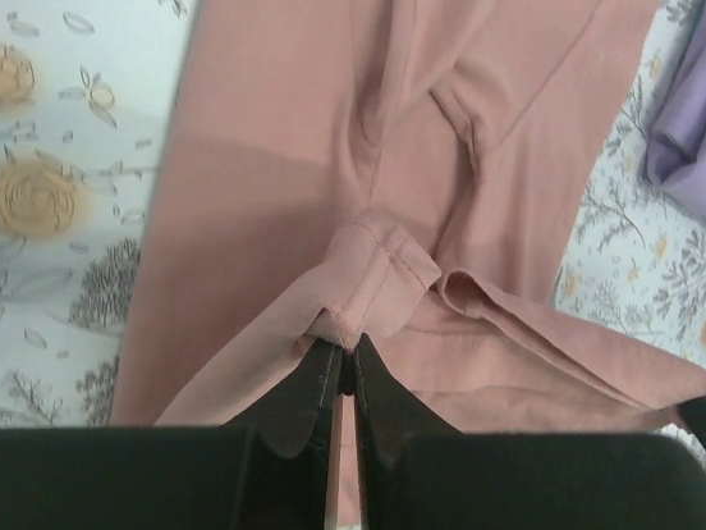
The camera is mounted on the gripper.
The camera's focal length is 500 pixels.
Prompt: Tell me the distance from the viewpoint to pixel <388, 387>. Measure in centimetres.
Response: 9.8 cm

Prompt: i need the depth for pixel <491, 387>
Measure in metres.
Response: 0.244 m

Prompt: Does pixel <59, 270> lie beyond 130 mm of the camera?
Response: yes

